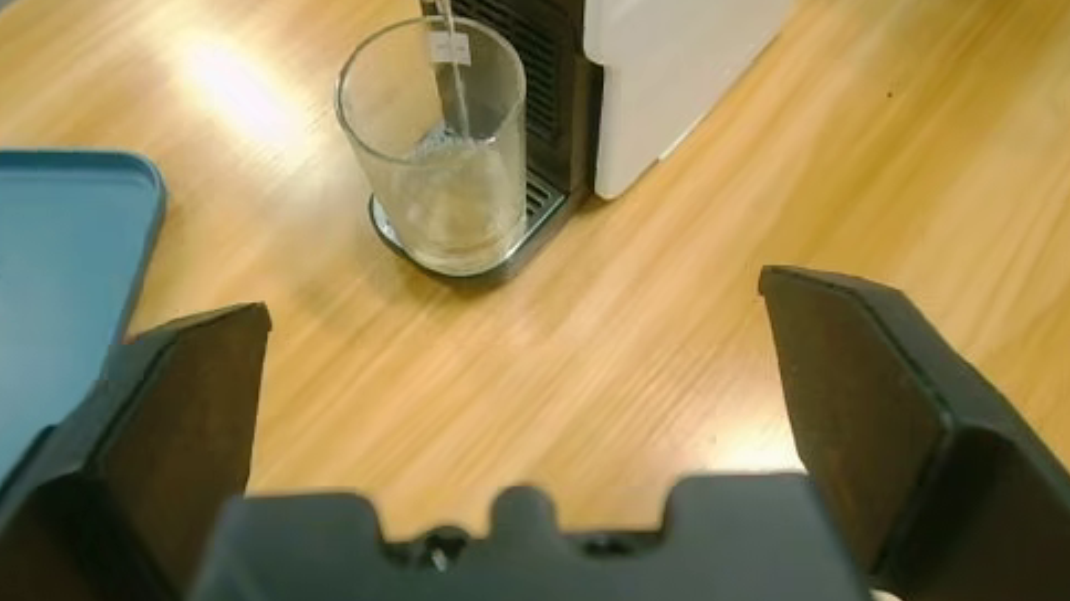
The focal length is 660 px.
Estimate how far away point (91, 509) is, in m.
0.07
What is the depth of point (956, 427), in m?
0.07
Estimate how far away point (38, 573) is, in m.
0.07
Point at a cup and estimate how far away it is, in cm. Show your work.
Location: (432, 93)
Edge pixels: (431, 16), (431, 268)
Size in pixels = 268 - 16 = 252 px
Actual size ≈ 10.4 cm
Distance = focal length × actual size / size in pixels = 660 × 10.4 / 252 = 27.2 cm
